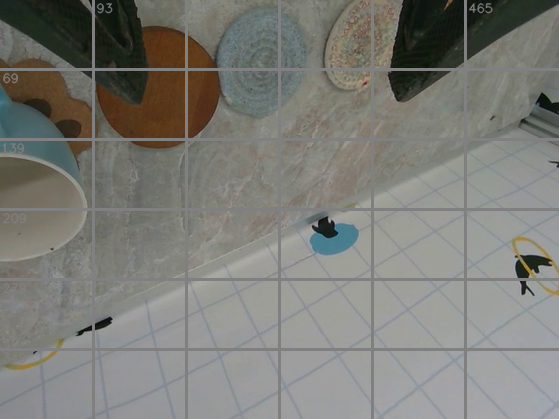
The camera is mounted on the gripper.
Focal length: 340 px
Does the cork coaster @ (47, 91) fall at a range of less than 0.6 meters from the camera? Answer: Yes
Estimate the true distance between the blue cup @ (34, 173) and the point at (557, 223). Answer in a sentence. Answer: It's about 0.755 meters.
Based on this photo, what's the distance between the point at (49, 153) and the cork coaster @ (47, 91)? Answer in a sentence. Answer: They're about 0.091 meters apart.
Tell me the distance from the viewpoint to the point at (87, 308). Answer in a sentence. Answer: It's 0.440 meters away.
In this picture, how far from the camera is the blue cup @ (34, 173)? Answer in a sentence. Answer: I'd estimate 0.277 meters.
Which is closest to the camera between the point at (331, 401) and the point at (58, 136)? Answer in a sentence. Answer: That's the point at (58, 136).
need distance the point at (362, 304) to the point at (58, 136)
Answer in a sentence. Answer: My estimate is 0.427 meters.
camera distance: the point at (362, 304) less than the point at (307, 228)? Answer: Yes
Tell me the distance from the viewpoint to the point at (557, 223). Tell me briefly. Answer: Roughly 0.586 meters.
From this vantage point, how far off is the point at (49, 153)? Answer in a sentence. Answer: I'd estimate 0.210 meters.
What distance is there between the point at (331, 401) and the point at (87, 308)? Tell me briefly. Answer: About 0.331 meters apart.
